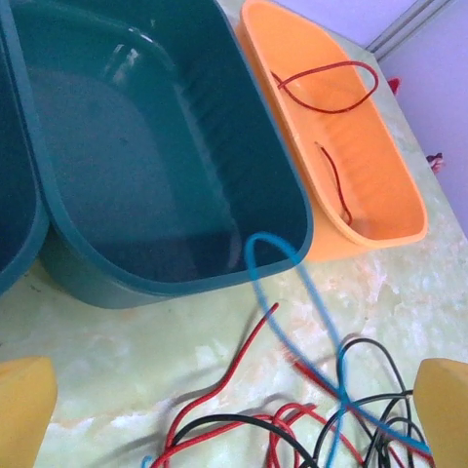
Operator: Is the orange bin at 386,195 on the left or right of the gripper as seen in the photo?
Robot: right
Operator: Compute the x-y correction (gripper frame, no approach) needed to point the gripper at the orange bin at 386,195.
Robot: 15.1cm to the right, 8.2cm down
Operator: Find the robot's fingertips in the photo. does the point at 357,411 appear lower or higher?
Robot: lower
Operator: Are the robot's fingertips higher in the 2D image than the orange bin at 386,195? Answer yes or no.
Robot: no
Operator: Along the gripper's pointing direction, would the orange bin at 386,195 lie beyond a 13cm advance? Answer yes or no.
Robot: yes
